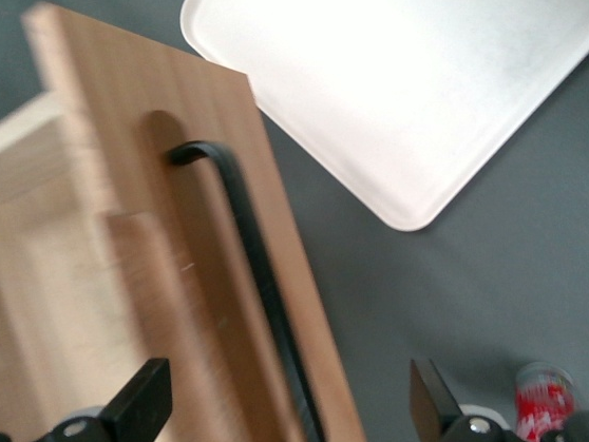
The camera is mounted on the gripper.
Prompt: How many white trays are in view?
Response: Just one.

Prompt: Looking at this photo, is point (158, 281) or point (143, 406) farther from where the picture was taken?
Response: point (158, 281)

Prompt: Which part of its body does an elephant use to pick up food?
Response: Its trunk.

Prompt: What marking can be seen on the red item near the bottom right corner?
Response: It has white lettering on a red background.

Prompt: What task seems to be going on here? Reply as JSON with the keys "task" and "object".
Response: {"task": "opening or closing", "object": "wooden drawer"}

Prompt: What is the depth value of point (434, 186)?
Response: approx. 393 millimeters

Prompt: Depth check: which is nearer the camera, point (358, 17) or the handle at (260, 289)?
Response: the handle at (260, 289)

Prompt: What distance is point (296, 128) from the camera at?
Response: approx. 452 millimeters

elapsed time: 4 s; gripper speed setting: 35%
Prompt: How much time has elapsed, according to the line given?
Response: The elapsed time is 4 seconds.

